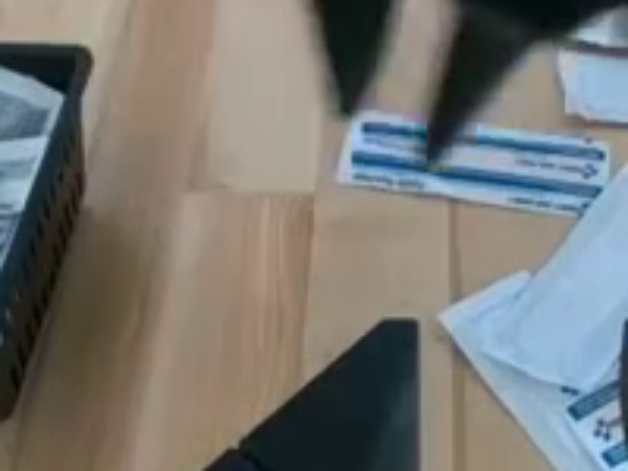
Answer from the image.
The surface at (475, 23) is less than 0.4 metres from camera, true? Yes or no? yes
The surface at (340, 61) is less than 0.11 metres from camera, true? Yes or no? no
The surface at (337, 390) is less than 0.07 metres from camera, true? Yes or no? no
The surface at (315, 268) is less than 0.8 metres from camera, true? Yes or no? yes
